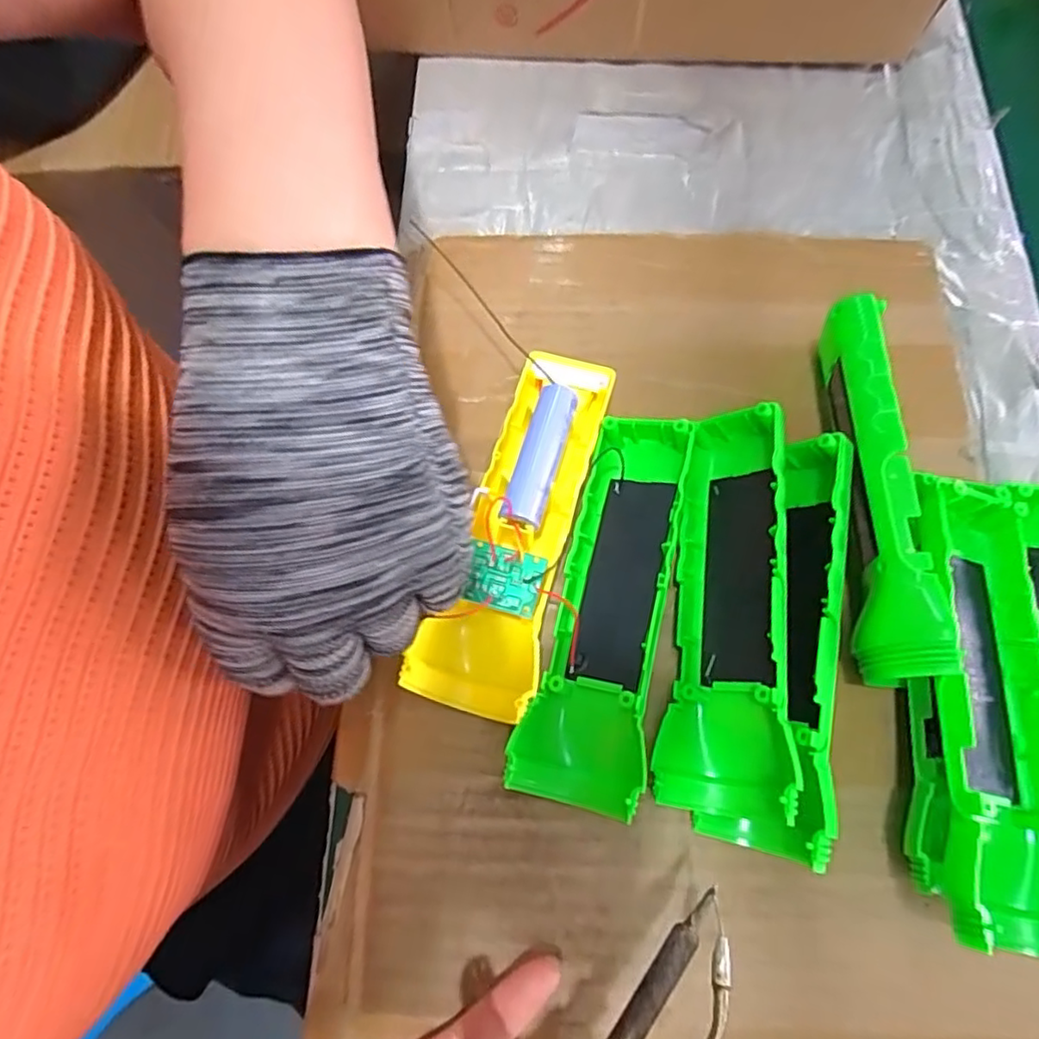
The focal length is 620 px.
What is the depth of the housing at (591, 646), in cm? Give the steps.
Opposite edges: (622, 417), (570, 806)
Physical size ≈ 16.3 cm
Apparent size = √((622 - 570)² + (806 - 417)²) = 392 px
Depth = focal length · physical size / apparent size = 620 · 16.3 / 392 = 25.8 cm
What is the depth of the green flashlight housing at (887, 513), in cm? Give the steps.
Opposite edges: (857, 294), (906, 681)
Physical size ≈ 16.3 cm
Apparent size = √((906 - 857)² + (681 - 294)²) = 390 px
Depth = focal length · physical size / apparent size = 620 · 16.3 / 390 = 25.9 cm
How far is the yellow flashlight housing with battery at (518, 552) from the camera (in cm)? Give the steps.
Opposite edges: (576, 360), (460, 712)
Physical size ≈ 15.8 cm
Apparent size = √((576 - 460)² + (712 - 360)²) = 371 px
Depth = focal length · physical size / apparent size = 620 · 15.8 / 371 = 26.4 cm
